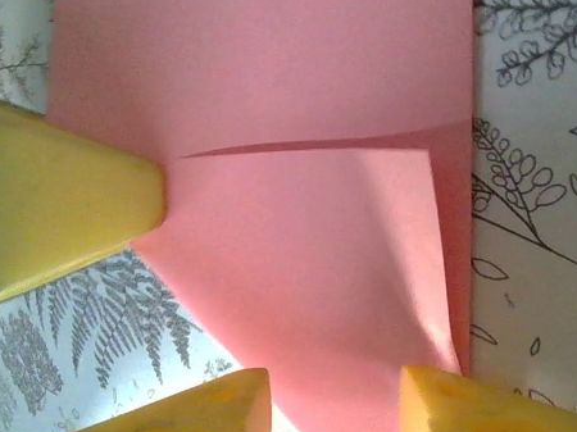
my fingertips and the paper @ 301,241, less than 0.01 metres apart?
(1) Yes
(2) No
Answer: (2)
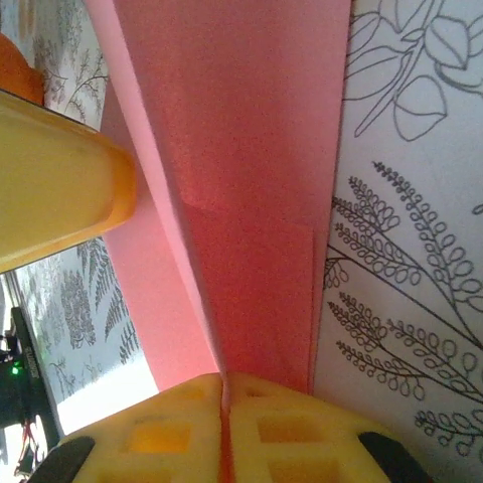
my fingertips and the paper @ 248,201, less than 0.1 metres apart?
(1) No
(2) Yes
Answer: (2)
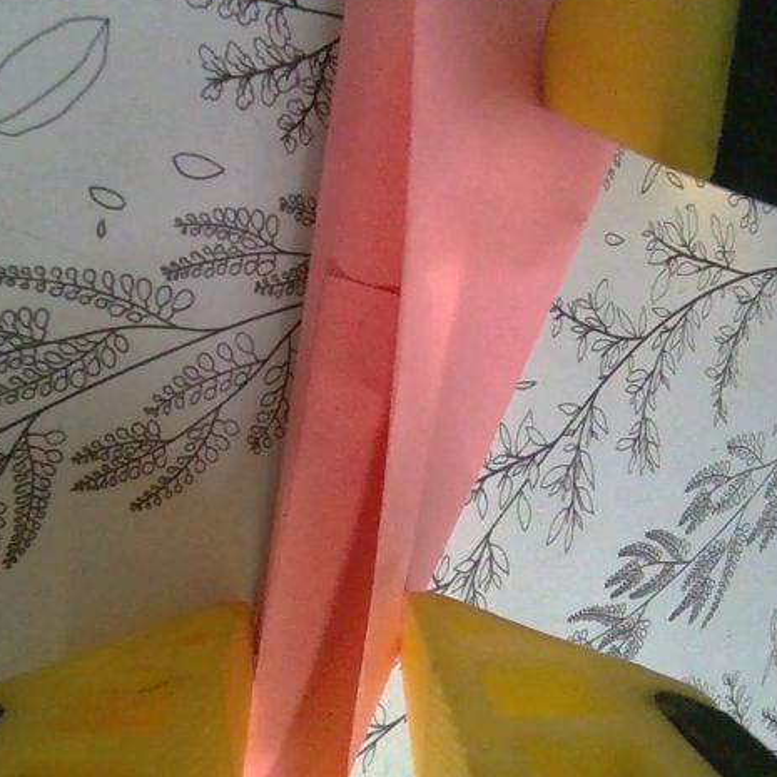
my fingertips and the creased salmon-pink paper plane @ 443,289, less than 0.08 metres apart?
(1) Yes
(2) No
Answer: (1)
